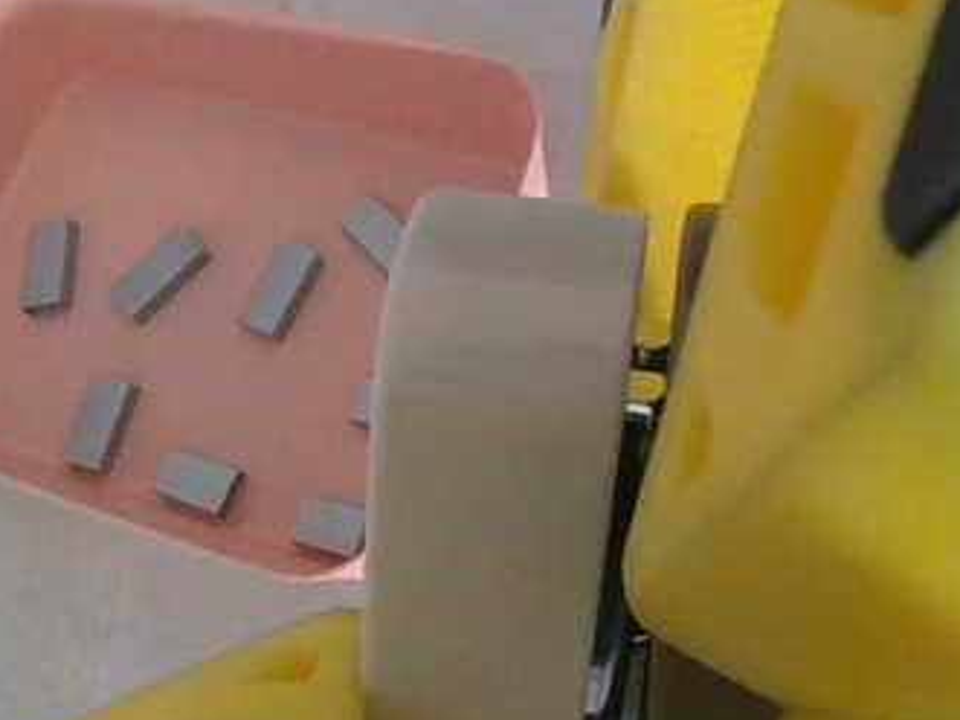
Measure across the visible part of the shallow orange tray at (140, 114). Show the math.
Physical size ≈ 13.5 cm
Edges: (72, 497), (242, 9)
Size in the image = √((242 - 72)² + (497 - 9)²) = 517 px
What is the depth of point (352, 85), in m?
0.31
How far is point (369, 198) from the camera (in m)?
0.31
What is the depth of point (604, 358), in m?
0.07
